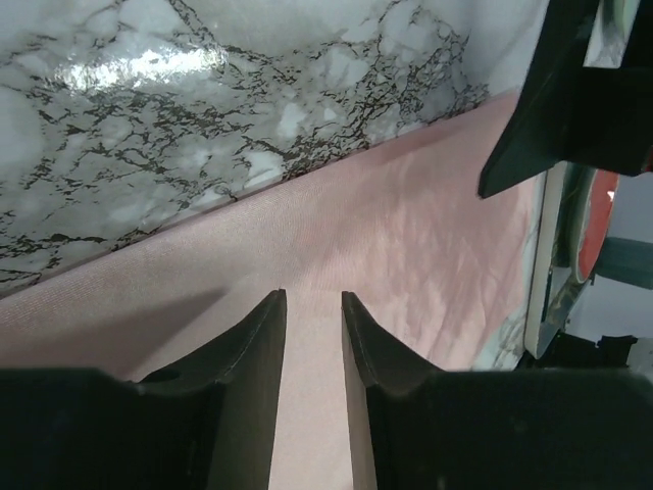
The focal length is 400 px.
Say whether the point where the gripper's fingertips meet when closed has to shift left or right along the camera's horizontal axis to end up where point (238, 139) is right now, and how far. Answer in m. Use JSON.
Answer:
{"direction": "left", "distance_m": 0.027}

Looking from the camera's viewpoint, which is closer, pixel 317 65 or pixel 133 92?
pixel 133 92

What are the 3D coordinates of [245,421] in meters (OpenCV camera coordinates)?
(-0.017, 0.034, 0.079)

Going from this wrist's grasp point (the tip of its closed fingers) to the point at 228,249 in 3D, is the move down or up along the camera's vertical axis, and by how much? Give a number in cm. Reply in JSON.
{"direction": "up", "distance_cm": 1.9}

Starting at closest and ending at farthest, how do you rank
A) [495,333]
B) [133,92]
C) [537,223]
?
[133,92]
[495,333]
[537,223]

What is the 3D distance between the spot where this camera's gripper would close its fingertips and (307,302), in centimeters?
4.5

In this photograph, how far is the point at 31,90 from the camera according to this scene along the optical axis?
0.324 feet

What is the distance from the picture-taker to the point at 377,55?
7.59 inches

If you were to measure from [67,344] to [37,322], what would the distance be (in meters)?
0.01

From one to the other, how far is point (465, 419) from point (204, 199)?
0.13 metres

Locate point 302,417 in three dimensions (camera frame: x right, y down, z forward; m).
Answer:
(-0.014, 0.088, 0.210)

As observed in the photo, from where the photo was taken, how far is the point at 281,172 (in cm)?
16.4

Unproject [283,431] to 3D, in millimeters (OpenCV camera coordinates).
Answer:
(-23, 92, 201)

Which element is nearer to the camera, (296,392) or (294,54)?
(294,54)

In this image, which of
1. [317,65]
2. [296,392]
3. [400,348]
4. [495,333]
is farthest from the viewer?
[495,333]

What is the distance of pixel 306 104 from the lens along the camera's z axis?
0.17 meters

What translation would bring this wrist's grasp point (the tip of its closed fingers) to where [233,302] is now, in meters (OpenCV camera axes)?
(-0.032, 0.002, 0.011)

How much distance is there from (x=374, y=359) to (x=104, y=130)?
0.321 ft

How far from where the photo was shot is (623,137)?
7.82 inches

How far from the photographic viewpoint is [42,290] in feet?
0.36

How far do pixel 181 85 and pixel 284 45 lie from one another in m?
0.05

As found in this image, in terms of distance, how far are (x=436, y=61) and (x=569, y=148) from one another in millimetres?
90

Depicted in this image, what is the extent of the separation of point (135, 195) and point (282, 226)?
0.204 feet

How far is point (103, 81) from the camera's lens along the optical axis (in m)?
0.11

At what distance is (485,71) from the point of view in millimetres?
283

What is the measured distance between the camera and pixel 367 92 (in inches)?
7.63

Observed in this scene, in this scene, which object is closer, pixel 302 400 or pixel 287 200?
pixel 287 200
